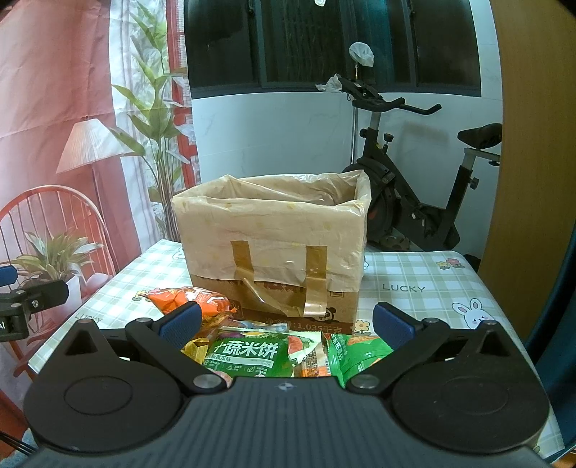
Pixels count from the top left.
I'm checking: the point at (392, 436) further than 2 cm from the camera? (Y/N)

Y

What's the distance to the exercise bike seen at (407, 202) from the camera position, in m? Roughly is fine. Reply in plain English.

From the lens, the exercise bike seen at (407, 202) is about 1.22 m away.

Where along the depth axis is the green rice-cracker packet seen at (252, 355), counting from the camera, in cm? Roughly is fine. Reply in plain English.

The range from the camera to the green rice-cracker packet seen at (252, 355) is 28 cm.

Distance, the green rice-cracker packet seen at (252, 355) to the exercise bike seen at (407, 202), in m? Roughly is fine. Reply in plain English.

The distance from the green rice-cracker packet seen at (252, 355) to the exercise bike seen at (407, 202) is 1.17 m.

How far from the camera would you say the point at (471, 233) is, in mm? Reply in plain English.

From the viewpoint of this photo, the point at (471, 233) is 1201 mm away.

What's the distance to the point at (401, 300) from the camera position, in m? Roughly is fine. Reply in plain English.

The point at (401, 300) has a depth from the camera of 0.48 m.

